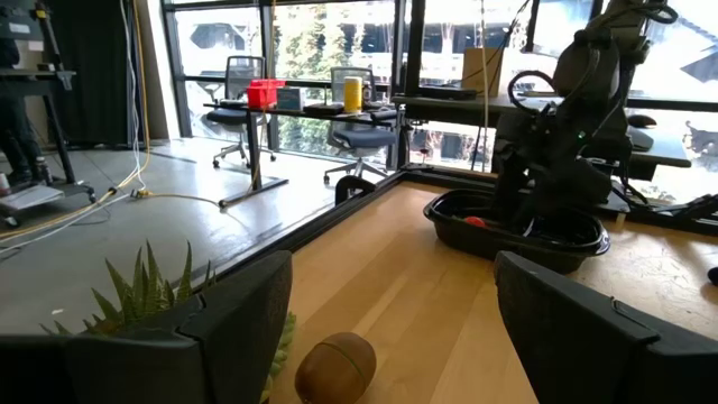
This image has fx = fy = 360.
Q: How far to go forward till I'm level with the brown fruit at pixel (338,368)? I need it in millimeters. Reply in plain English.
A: The along-axis distance from the fingertips to the brown fruit at pixel (338,368) works out to 106 mm.
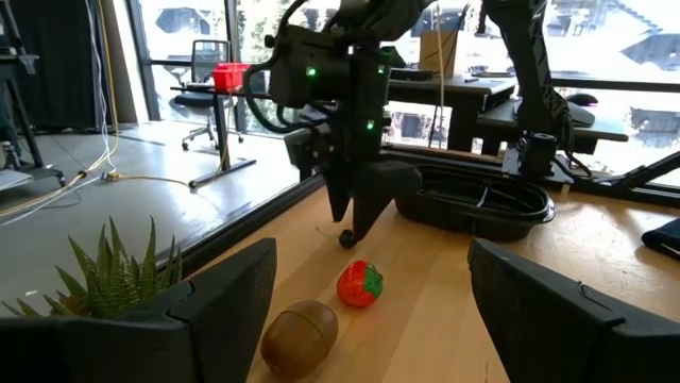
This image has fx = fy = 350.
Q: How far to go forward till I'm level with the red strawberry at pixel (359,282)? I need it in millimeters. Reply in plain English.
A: The along-axis distance from the fingertips to the red strawberry at pixel (359,282) works out to 186 mm.
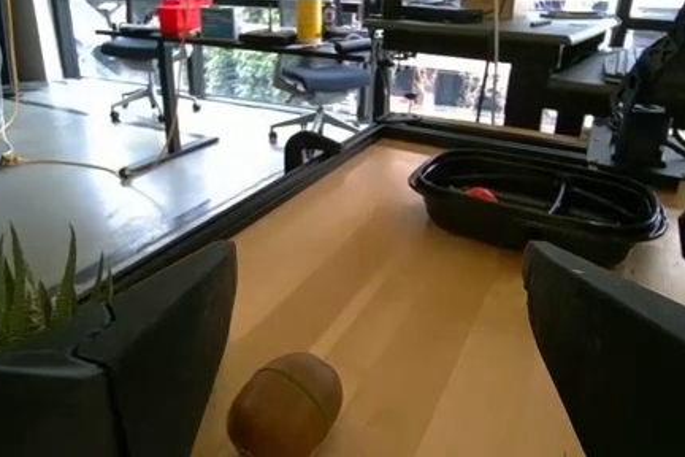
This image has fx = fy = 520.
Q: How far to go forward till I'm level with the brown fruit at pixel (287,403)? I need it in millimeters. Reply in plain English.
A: The along-axis distance from the fingertips to the brown fruit at pixel (287,403) works out to 105 mm.
